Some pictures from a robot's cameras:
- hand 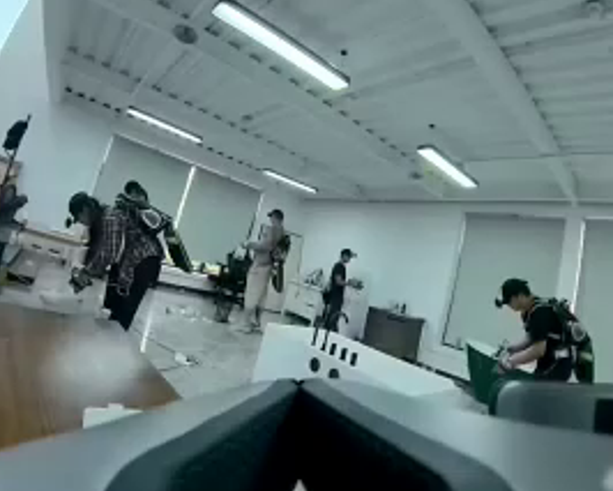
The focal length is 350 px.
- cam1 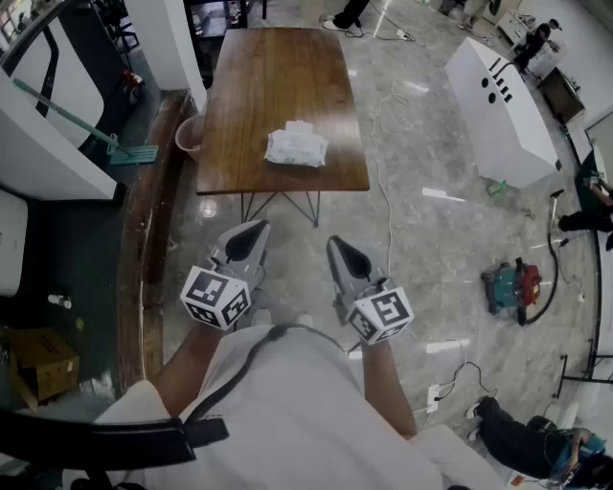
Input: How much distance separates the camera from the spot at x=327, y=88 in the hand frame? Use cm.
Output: 315 centimetres
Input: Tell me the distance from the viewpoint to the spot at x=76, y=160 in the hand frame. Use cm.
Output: 481 centimetres
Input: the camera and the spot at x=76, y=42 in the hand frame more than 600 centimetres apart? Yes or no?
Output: no
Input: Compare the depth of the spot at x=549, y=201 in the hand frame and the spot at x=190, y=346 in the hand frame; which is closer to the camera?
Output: the spot at x=190, y=346 in the hand frame
